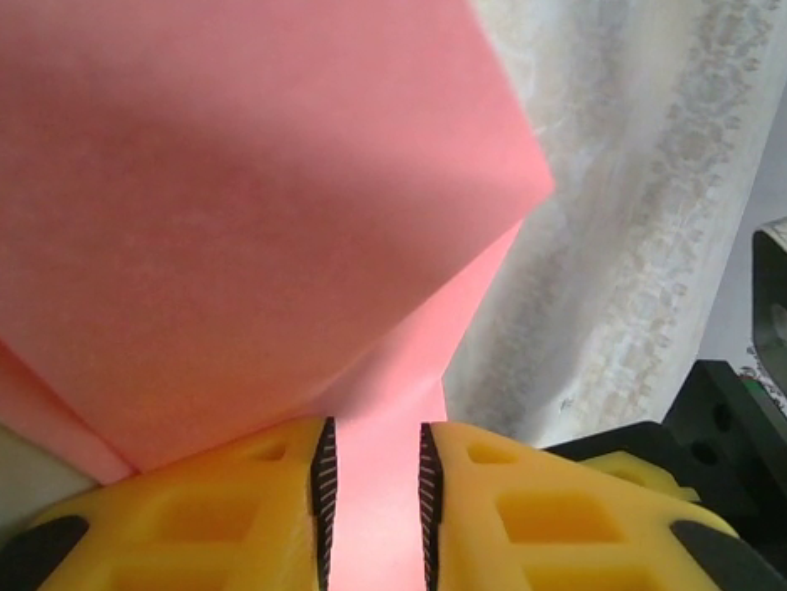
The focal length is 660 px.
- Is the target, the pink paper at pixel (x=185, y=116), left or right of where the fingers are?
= left
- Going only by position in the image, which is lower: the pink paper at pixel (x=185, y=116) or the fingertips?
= the fingertips
